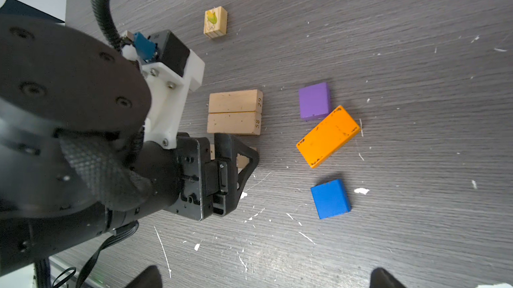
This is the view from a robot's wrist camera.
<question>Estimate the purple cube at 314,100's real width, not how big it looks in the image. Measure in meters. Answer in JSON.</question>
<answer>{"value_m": 0.03}</answer>
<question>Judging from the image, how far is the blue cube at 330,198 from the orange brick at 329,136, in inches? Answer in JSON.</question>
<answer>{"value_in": 2}</answer>
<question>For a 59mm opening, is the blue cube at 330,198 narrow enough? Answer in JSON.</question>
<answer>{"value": true}</answer>
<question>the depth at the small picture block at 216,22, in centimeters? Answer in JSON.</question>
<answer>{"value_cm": 30}</answer>
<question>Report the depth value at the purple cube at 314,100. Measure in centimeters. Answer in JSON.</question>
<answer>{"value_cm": 23}</answer>
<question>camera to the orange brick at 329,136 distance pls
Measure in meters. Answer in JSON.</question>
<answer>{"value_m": 0.22}</answer>
